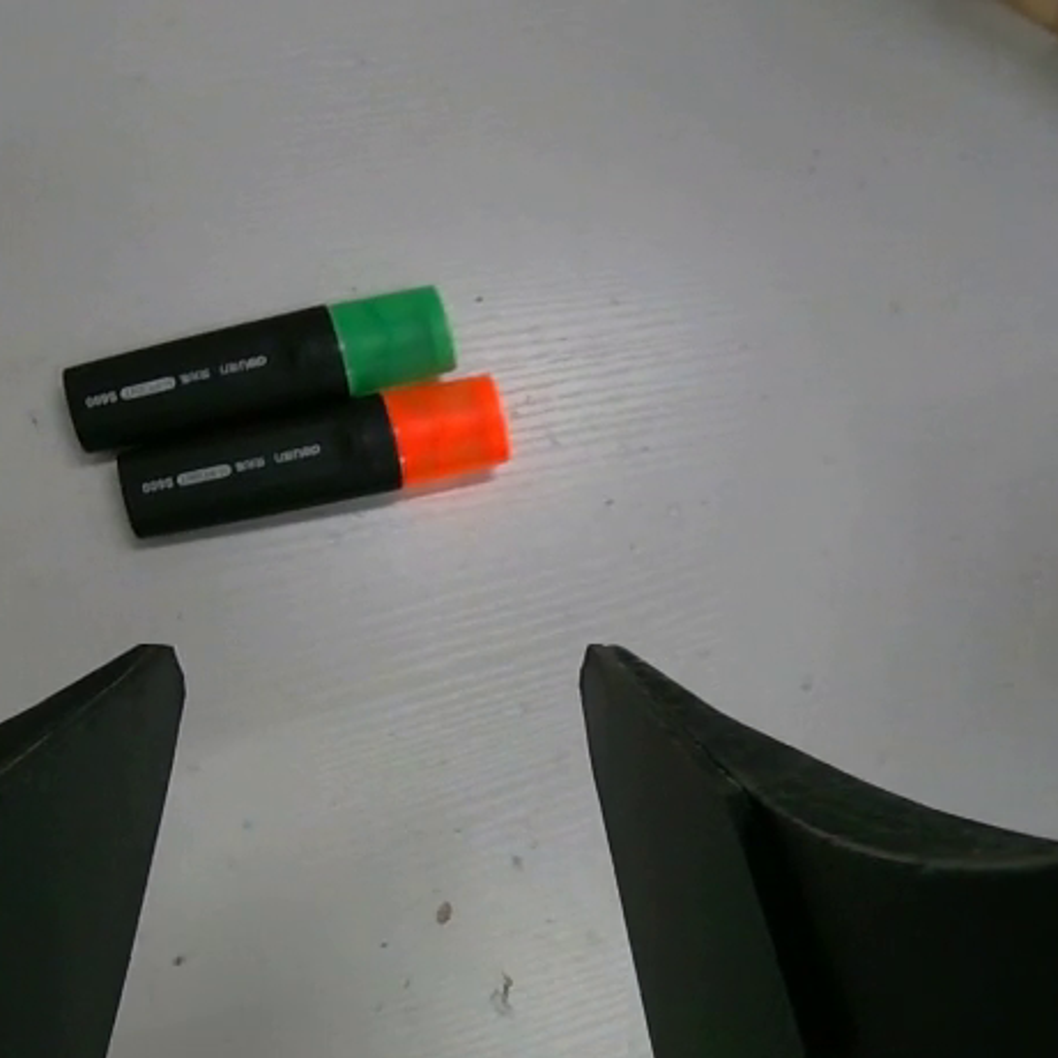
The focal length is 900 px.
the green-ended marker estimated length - 0.102 metres.
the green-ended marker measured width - 0.025 metres.
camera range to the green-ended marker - 0.242 metres.
